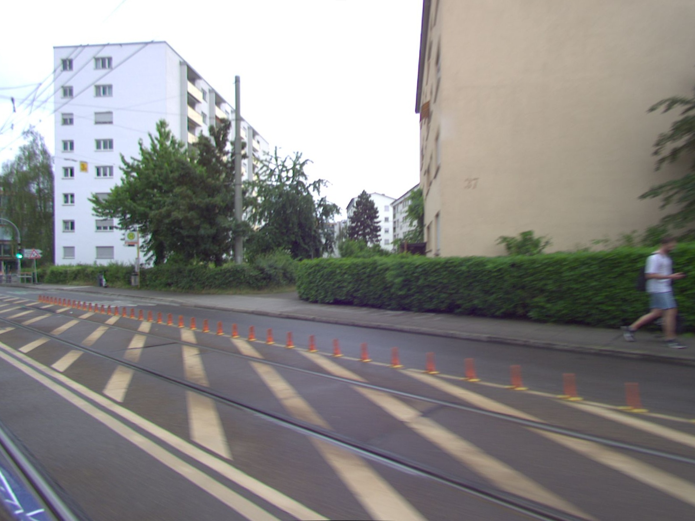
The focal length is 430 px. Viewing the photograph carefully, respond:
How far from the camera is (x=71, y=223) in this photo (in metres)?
45.8

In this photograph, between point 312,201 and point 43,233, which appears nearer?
point 312,201

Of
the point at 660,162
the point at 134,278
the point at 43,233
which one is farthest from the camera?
the point at 43,233

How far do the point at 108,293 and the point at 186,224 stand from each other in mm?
7209

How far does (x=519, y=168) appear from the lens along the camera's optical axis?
12849 mm

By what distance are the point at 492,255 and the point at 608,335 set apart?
15.5 ft

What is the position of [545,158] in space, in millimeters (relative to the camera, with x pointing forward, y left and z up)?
(12744, -5807, 2900)

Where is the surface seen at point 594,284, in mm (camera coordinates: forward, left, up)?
(9421, -5328, -496)

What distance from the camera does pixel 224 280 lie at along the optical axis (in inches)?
849

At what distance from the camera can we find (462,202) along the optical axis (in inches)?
516

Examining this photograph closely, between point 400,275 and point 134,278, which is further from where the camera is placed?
point 134,278

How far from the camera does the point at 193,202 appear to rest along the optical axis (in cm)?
2134

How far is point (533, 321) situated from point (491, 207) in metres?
3.85

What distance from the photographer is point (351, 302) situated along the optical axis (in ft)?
48.9

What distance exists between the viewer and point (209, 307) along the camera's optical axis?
16.4 m

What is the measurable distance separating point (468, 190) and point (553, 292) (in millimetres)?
4217

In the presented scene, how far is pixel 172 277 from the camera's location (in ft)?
79.5

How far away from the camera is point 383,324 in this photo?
35.8ft

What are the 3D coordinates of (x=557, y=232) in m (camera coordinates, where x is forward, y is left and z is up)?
(12.71, -6.12, 0.80)

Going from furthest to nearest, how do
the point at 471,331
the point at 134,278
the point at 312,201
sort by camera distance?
the point at 312,201 → the point at 134,278 → the point at 471,331

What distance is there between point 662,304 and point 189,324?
35.2 ft

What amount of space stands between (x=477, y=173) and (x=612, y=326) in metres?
5.67

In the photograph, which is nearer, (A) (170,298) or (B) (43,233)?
(A) (170,298)
